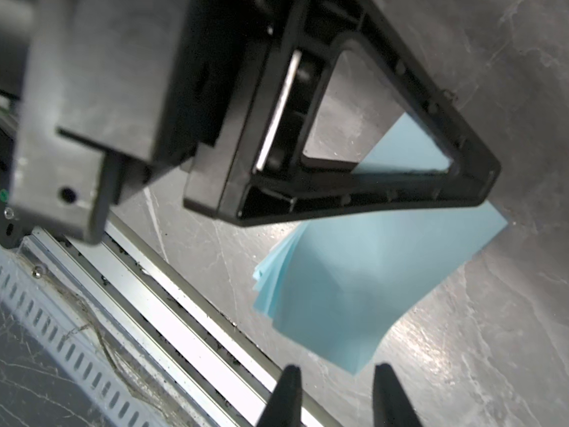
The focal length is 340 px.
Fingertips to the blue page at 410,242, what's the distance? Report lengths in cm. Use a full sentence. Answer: The separation between the fingertips and the blue page at 410,242 measures 4.9 cm.
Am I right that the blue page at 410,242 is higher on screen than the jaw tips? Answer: Yes.
